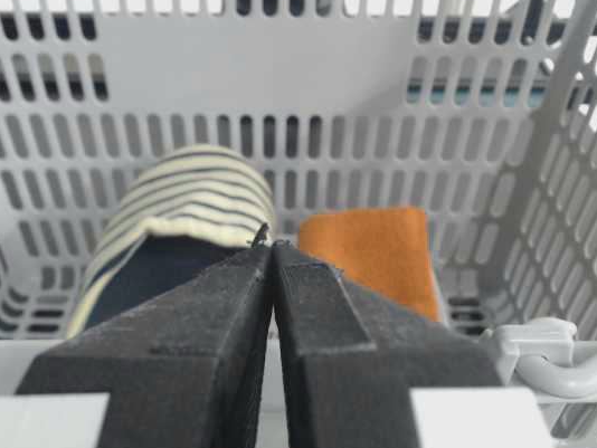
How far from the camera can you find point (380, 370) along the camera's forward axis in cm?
7.8

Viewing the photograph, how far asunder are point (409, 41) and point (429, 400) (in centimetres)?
36.2

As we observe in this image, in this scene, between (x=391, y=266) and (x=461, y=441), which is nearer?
(x=461, y=441)

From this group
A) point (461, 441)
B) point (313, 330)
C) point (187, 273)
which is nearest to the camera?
point (461, 441)

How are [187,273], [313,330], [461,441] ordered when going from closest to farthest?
[461,441] → [313,330] → [187,273]

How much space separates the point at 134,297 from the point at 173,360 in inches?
11.23

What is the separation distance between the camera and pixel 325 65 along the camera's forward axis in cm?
41.7

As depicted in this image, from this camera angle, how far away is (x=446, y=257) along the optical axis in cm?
52.2

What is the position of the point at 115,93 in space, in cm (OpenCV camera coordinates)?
(-10.8, -7.7, 41.9)

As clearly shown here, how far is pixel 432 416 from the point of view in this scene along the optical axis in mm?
71

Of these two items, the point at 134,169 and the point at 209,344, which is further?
the point at 134,169

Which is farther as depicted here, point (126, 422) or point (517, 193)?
point (517, 193)

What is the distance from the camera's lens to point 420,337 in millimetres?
92

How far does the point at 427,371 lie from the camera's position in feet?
0.255

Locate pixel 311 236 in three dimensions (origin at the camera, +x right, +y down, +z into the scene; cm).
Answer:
(0.8, 0.8, 44.0)

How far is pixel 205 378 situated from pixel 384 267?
1.119ft

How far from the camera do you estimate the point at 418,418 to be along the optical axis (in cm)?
7.1

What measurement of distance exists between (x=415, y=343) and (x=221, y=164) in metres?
0.349

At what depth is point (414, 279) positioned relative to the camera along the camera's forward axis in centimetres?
40.3

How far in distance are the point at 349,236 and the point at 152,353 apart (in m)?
0.353

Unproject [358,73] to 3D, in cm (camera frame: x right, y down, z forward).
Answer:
(3.5, -8.9, 42.1)

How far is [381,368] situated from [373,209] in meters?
0.371

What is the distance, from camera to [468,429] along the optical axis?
0.070 meters
